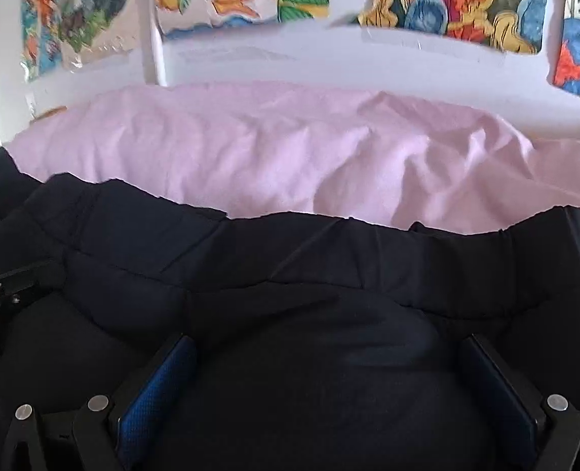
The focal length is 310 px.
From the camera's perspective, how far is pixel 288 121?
255 mm

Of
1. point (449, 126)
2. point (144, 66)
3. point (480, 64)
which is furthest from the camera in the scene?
point (144, 66)

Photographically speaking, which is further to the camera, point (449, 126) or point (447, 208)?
point (449, 126)

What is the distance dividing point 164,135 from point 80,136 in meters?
0.108

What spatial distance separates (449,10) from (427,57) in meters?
0.069

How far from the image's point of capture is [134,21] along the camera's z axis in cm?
36.9

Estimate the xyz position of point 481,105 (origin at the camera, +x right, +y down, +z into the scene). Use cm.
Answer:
(22.7, -16.4, 30.1)

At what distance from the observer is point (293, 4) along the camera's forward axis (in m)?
0.300

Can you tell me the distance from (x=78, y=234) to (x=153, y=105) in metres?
0.205

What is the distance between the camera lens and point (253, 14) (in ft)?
1.041

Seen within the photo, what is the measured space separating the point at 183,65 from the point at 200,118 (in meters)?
0.224

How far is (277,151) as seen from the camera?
0.233m

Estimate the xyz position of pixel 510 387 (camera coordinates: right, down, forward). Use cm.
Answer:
(6.1, 4.3, 6.3)

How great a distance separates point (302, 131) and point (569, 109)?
0.344 meters

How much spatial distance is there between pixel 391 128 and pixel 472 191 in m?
0.091

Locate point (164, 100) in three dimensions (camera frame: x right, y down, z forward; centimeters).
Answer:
(-14.3, -14.9, 30.2)

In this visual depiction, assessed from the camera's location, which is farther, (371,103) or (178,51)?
(178,51)

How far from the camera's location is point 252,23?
12.87 inches

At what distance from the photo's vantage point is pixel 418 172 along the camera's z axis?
21.7 centimetres

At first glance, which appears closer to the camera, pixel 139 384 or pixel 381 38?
pixel 139 384

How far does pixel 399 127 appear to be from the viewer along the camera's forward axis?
25.2 cm

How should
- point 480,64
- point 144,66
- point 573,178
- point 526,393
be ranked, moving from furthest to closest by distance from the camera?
point 144,66 > point 480,64 > point 573,178 > point 526,393

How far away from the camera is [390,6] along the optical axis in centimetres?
27.3
